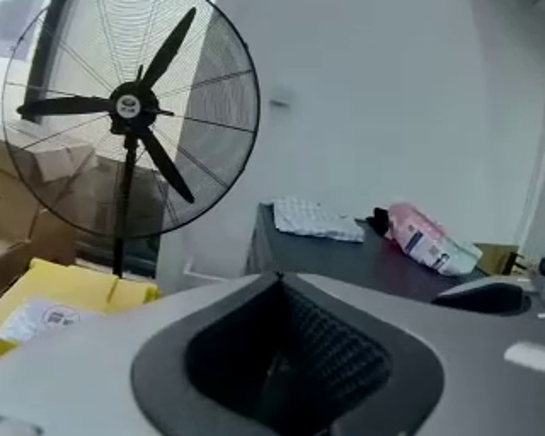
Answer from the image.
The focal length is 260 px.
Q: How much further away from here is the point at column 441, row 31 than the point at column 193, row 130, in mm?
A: 133
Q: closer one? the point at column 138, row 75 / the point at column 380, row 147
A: point at column 138, row 75
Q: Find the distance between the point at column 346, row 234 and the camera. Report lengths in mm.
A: 655
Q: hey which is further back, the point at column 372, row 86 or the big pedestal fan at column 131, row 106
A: point at column 372, row 86
